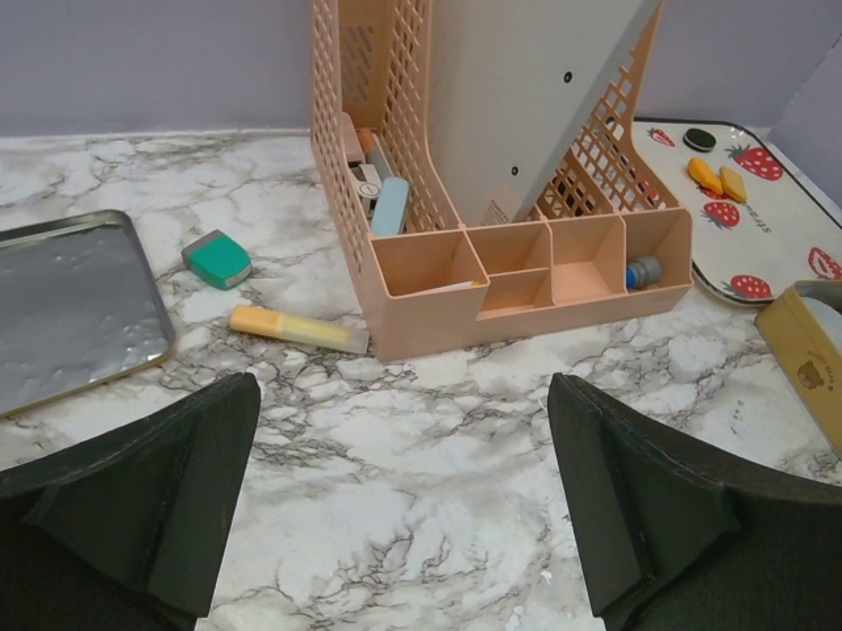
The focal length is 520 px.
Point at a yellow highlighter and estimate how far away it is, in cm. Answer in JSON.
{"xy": [267, 322], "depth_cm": 43.4}
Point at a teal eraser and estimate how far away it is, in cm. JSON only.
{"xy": [217, 259], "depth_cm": 46.4}
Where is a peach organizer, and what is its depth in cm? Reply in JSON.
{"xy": [547, 272], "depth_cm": 46.4}
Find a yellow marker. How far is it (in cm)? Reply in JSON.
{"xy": [732, 180], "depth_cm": 69.6}
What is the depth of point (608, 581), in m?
0.10
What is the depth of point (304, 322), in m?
0.44
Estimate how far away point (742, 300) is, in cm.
55.5
